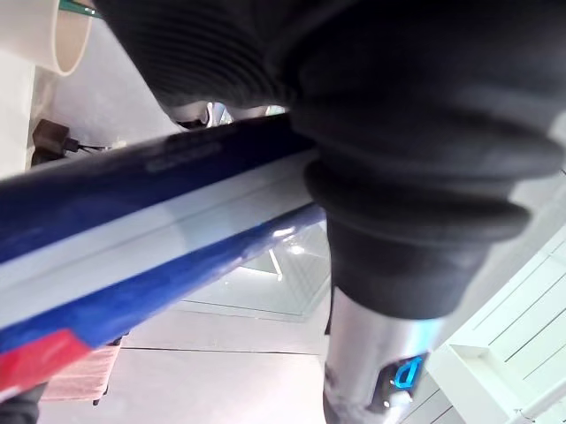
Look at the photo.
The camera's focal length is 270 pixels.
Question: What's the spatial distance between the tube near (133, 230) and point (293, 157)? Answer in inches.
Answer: roughly 1.9 in

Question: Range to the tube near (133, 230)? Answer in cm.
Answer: Estimated at 6.7 cm.

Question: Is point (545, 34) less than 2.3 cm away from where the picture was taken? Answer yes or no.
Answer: No

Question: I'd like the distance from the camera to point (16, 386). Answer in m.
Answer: Roughly 0.069 m.

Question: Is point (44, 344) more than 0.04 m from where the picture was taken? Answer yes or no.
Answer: Yes

